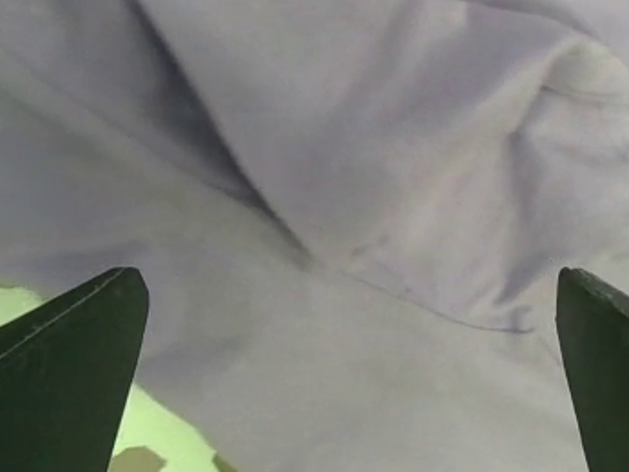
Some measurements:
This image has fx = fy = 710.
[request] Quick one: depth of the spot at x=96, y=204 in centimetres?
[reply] 20.2 centimetres, roughly.
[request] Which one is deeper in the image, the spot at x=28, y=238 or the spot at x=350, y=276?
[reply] Farther: the spot at x=350, y=276
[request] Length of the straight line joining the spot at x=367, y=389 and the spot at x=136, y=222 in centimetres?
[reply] I'd say 9.8 centimetres.
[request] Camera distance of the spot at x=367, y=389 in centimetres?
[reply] The depth is 24.8 centimetres.
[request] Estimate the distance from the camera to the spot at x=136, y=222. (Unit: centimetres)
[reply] The depth is 20.7 centimetres.
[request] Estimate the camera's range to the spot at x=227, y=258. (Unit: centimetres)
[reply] I'd estimate 21.8 centimetres.
